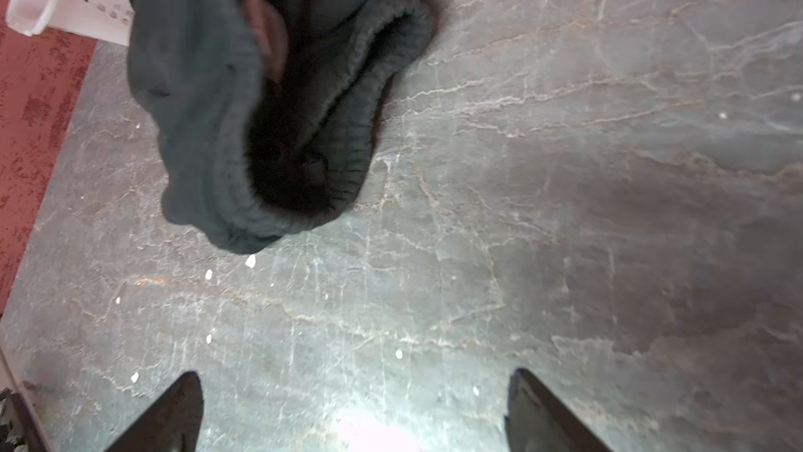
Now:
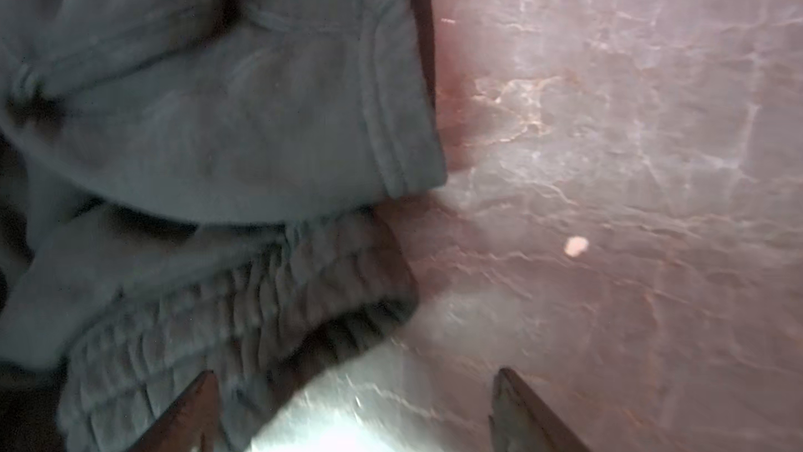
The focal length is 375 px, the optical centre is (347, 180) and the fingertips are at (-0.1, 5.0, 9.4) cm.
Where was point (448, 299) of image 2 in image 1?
[459, 25]
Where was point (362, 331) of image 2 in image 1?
[405, 47]
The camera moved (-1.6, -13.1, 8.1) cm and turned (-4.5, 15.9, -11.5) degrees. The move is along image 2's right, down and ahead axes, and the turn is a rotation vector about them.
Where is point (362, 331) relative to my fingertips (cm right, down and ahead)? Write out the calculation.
Same point in image 1: (405, 47)
Lens distortion: small
Corrected for the turn = (405, 47) rotated by (4.5, -15.9, 11.5) degrees = (330, 19)
Disparity in y = 19 - 331 = -312 px
Pixels from centre = 19 - 180 = -161 px
Depth = (focal length · move down - pixels from centre · move ahead) / disparity = (375 · (-13.1) - (-161) · 8.1) / (-312) = (-4912.5 - (-1304.1)) / (-312) = -3608.4 / (-312) = 11.6 cm
Right of the camera ≈ 0.5 cm
Down from the camera ≈ 4.4 cm
From the fingertips = (right, down, depth) - fingertips = (0.5, 4.4, 11.6) - (-0.1, 5.0, 9.4) = (0.6, -0.6, 2.2) cm
Between the fingers? no
